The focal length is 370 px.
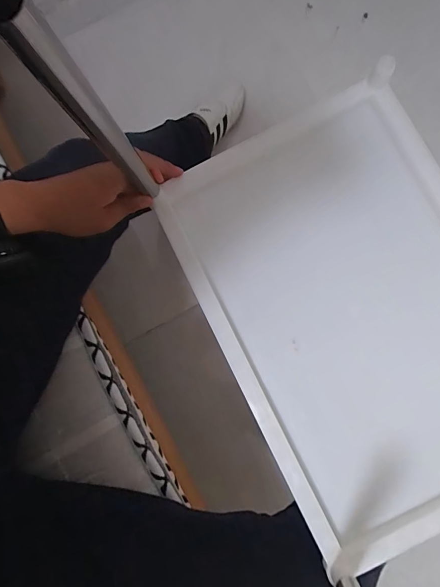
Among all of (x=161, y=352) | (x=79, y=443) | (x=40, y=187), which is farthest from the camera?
(x=161, y=352)

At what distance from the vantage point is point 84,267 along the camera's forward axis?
0.444 meters

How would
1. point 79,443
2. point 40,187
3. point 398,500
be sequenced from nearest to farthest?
point 40,187 < point 398,500 < point 79,443

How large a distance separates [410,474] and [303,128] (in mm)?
380

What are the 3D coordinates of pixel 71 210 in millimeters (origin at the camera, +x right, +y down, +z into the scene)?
(-144, -81, 355)

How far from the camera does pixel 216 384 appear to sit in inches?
32.34

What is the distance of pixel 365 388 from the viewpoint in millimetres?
416

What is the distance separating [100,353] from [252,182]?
28.9cm

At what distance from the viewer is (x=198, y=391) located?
82.3cm

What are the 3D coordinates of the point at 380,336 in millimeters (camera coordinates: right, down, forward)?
(176, 46, 415)

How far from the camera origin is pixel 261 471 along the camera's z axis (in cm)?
74.3

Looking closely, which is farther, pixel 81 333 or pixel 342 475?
pixel 81 333

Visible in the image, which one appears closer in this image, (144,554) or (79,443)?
(144,554)

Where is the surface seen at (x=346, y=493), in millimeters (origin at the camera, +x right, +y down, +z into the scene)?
(130, 204, 399)

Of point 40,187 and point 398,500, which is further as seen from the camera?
point 398,500

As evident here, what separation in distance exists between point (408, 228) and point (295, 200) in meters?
0.124

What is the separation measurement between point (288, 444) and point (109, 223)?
0.297m

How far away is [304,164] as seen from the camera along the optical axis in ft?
1.352

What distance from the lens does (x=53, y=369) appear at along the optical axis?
1.503 ft

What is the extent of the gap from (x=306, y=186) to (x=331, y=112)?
83mm

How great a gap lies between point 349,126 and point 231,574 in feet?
1.603

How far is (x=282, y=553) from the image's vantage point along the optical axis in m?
0.403

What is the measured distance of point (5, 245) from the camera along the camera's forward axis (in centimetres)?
36.1
